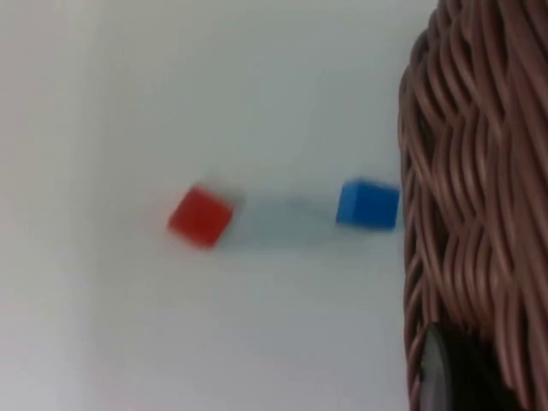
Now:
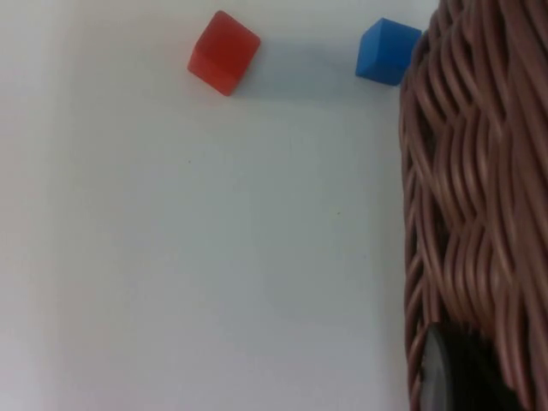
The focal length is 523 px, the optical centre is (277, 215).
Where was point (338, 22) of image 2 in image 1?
[322, 168]
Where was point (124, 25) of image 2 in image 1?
[107, 189]
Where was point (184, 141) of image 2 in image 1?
[160, 301]
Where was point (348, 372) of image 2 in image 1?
out of view
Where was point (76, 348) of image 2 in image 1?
out of view
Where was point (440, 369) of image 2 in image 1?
on the gripper
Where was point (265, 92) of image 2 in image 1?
[244, 246]
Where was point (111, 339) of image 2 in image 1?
out of view
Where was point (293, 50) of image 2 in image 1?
[274, 200]
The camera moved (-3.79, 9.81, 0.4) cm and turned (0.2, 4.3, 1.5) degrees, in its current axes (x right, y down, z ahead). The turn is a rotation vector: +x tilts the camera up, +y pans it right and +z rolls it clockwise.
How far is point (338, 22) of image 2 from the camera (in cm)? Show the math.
Same point in image 1: (322, 168)
Lens distortion: small
Without the rotation = (322, 168) rotated by (-0.2, -4.3, -1.5) degrees = (281, 169)
Shift in y = 169 − 22 = 147 px
Pixels from centre = 169 − 215 = -46 px
Depth = (focal length × move down − pixels from centre × move ahead) / shift = (523 × 9.81 − (-46) × 0.4) / 147 = (5130.63 − (-18.4)) / 147 = 5149.03 / 147 = 35.0 cm
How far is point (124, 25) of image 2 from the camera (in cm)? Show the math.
Same point in image 1: (107, 189)
Lens distortion: small
Without the rotation = (107, 189) rotated by (-0.2, -4.3, -1.5) degrees = (62, 195)
Shift in y = 195 − 25 = 170 px
Pixels from centre = 195 − 215 = -20 px
Depth = (focal length × move down − pixels from centre × move ahead) / shift = (523 × 9.81 − (-20) × 0.4) / 170 = (5130.63 − (-8)) / 170 = 5138.63 / 170 = 30.2 cm
